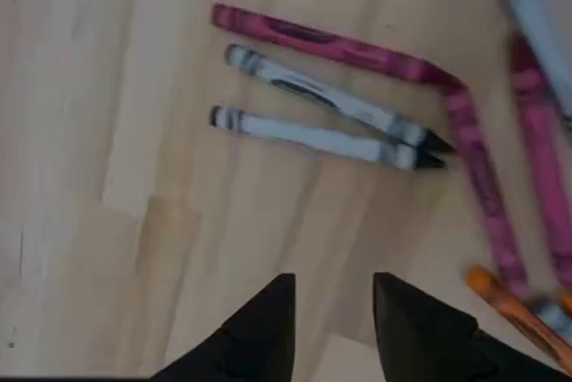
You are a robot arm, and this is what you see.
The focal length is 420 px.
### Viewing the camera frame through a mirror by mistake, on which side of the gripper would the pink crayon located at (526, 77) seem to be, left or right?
left

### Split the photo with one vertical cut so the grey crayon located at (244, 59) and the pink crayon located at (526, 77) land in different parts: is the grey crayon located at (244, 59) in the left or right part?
left

